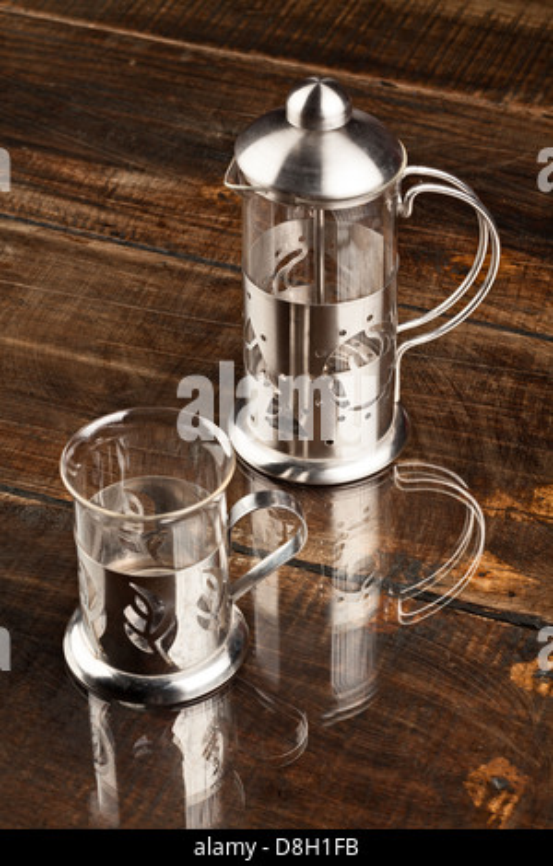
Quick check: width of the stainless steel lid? 7.5 cm.
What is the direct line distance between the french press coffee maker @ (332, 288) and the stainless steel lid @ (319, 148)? 11.7 cm.
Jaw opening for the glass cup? 9.6 cm.
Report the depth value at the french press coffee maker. 120.0 cm.
